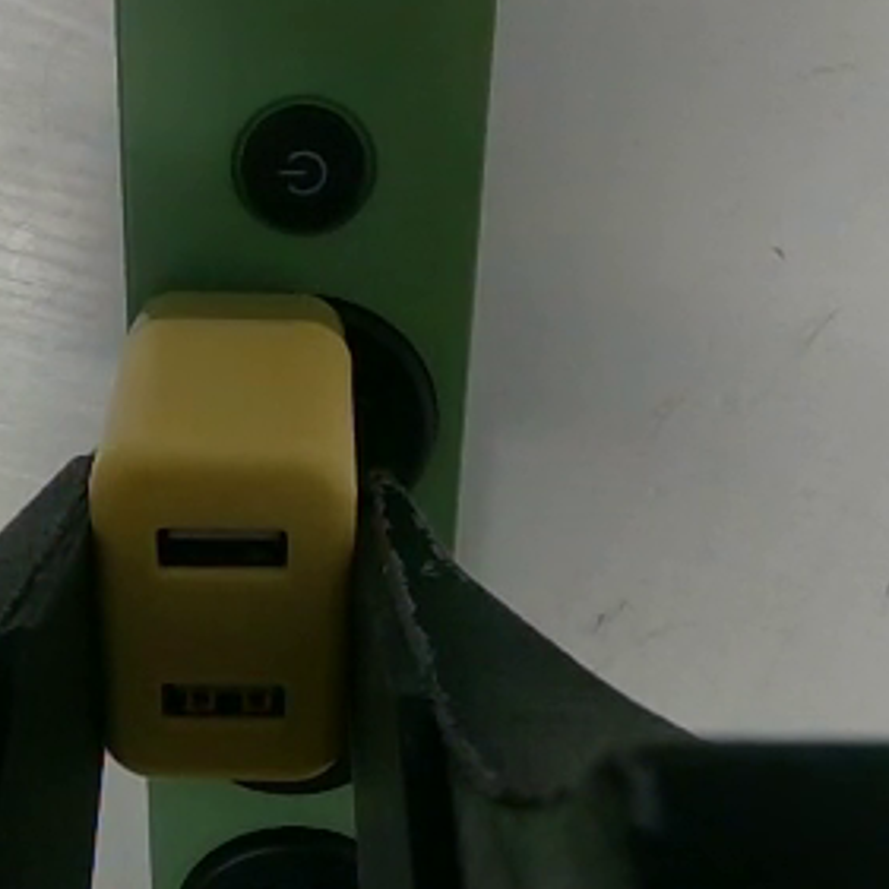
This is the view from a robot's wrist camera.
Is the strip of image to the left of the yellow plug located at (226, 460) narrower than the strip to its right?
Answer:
yes
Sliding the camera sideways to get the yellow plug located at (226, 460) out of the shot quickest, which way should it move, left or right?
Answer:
right
